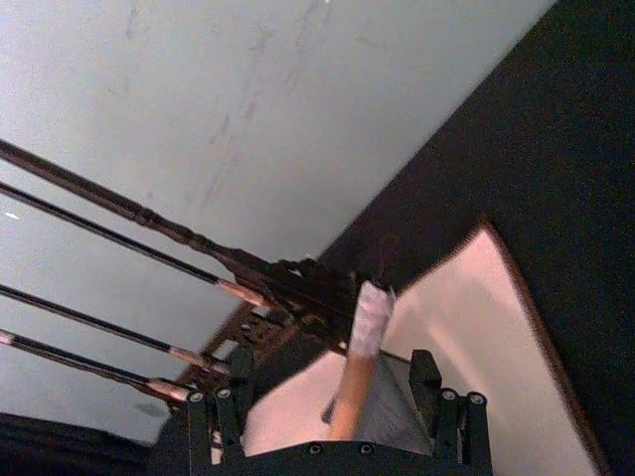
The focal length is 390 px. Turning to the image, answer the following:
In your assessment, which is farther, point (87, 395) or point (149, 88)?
point (87, 395)

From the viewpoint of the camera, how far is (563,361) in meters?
0.188

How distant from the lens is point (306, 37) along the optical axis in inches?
13.35

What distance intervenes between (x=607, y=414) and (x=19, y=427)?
1142 millimetres

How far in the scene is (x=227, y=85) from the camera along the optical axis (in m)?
0.370

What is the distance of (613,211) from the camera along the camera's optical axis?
19.8 centimetres

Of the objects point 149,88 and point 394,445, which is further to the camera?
point 149,88

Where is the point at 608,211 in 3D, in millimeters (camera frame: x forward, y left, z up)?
(200, -150, 14)

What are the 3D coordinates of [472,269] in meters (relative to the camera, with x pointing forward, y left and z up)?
(0.263, -0.104, -0.021)

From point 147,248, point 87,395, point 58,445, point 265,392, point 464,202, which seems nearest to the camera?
point 147,248

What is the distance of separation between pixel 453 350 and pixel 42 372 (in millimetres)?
839

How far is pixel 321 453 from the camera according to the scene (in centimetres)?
9.8

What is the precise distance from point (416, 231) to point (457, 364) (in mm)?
135

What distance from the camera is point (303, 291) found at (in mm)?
311

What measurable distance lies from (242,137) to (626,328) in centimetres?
34.9

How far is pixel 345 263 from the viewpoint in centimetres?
44.3

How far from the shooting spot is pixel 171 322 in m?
0.637

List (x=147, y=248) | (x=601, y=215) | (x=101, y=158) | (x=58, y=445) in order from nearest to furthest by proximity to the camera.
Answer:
(x=601, y=215), (x=147, y=248), (x=101, y=158), (x=58, y=445)

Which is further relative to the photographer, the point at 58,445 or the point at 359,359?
the point at 58,445

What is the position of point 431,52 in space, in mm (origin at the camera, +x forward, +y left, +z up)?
(345, -101, 165)

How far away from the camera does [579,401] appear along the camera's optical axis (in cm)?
17.4

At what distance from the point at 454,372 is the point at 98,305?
571mm

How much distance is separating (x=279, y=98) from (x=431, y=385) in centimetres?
30.9
